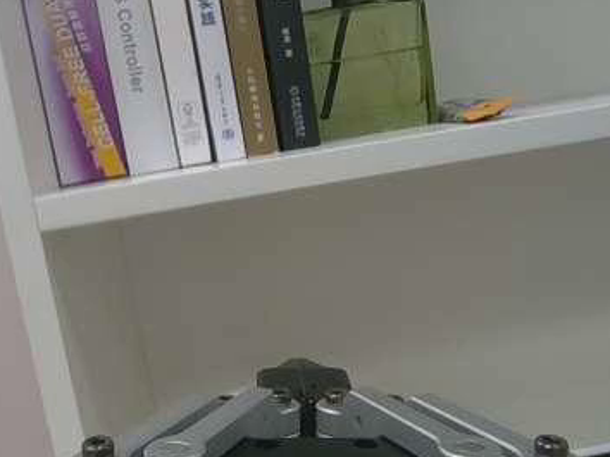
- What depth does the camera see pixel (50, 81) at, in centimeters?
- about 39.5 centimeters
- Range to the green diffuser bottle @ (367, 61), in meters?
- about 0.471 meters
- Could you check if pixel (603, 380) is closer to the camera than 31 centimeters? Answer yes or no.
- no
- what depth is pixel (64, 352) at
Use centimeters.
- about 35.9 centimeters
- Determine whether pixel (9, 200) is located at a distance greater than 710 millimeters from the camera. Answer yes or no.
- no
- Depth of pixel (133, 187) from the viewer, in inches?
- about 13.9 inches
